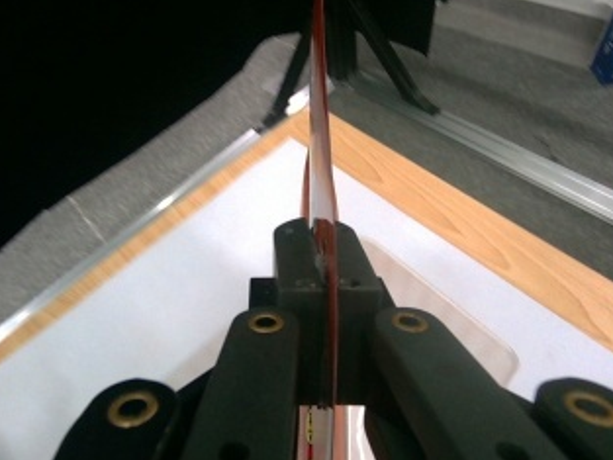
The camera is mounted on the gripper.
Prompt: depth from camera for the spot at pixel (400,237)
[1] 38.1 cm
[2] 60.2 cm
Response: 1

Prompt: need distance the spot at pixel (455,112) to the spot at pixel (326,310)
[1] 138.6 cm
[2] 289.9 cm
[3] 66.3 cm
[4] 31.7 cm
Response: 1

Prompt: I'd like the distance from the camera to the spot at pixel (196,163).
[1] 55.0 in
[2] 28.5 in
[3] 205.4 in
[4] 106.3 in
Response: 1

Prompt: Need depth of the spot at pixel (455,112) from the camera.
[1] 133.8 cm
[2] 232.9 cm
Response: 1

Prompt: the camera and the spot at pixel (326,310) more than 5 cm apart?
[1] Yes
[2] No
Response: 1

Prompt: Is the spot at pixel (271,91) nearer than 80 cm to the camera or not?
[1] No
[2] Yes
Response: 1

